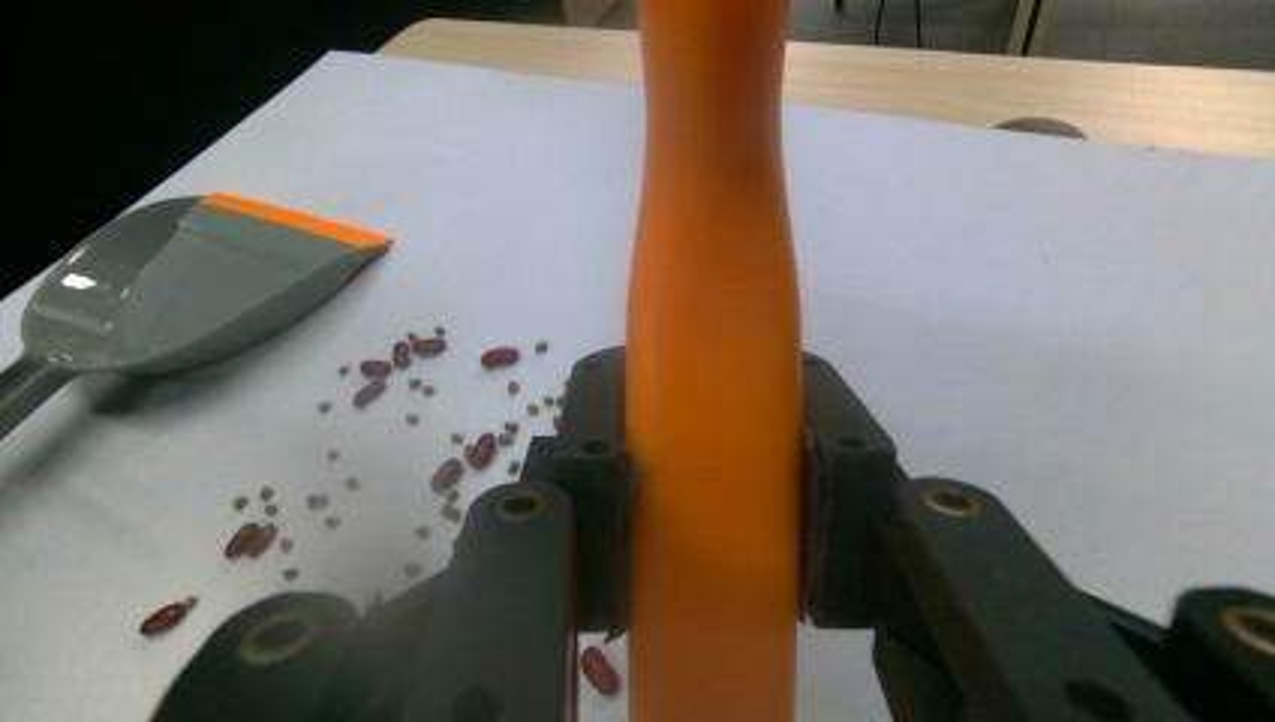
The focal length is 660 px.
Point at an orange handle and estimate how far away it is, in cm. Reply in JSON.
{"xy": [714, 320], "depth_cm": 7.9}
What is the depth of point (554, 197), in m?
0.366
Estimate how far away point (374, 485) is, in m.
0.271
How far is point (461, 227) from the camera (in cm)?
36.8
